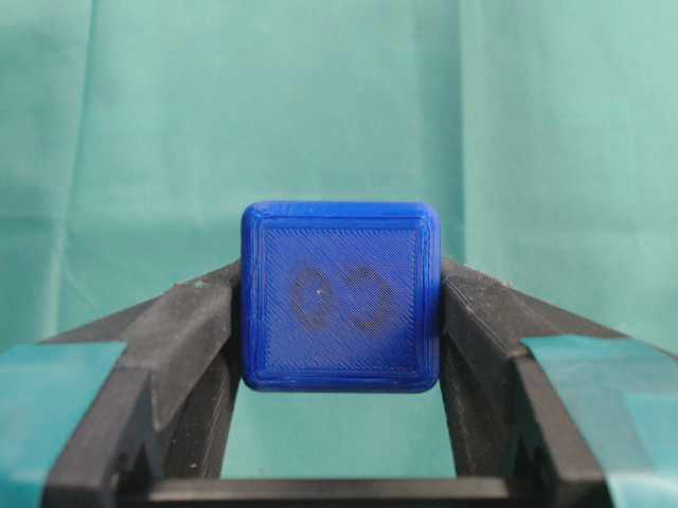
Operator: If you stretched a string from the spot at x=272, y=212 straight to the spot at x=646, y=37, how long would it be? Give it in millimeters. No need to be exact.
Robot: Estimated: 386mm.
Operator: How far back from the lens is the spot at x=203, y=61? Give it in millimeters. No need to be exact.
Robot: Estimated at 427mm.
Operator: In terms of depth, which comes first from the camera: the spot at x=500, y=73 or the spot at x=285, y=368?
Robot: the spot at x=285, y=368
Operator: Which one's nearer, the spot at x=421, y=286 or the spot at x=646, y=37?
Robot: The spot at x=421, y=286 is closest.
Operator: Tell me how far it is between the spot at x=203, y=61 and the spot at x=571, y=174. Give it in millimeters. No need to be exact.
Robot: That's roughly 241mm.
